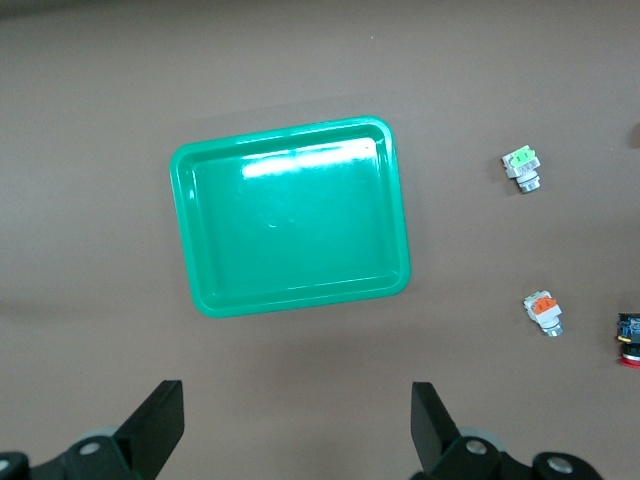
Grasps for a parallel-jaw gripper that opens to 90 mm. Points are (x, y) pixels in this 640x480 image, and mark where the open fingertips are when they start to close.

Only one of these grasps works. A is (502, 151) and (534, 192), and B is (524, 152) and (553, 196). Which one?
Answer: A

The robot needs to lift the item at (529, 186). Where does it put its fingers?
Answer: [[490, 177], [547, 155]]

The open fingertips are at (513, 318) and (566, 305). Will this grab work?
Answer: Yes

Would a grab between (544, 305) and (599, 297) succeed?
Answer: No

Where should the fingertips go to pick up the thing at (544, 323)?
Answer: [[519, 320], [562, 303]]

